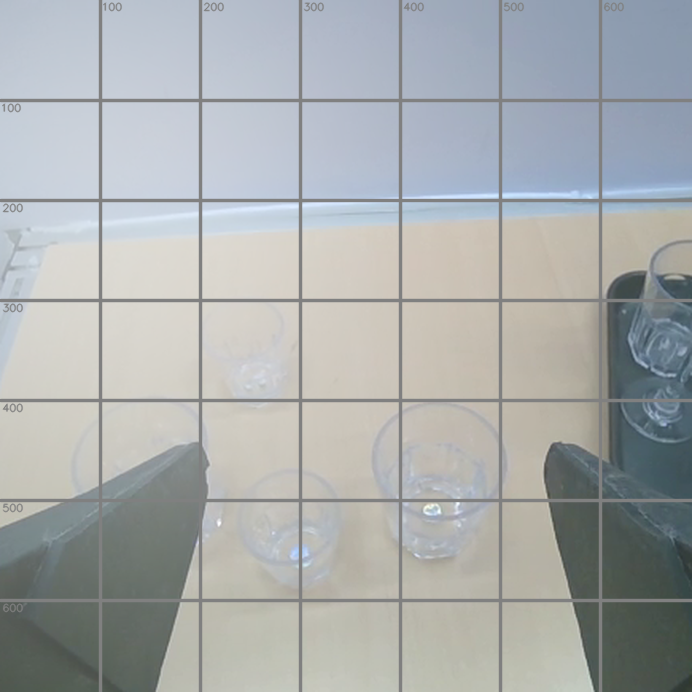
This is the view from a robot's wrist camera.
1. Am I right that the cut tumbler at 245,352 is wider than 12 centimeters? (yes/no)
No
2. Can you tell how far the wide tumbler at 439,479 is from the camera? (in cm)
Approximately 47.3 centimeters.
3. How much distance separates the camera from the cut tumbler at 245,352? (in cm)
The depth is 50.1 centimeters.
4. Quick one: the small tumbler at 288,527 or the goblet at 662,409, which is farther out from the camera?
It would be the goblet.
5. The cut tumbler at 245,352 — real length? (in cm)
8.5 centimeters end to end.
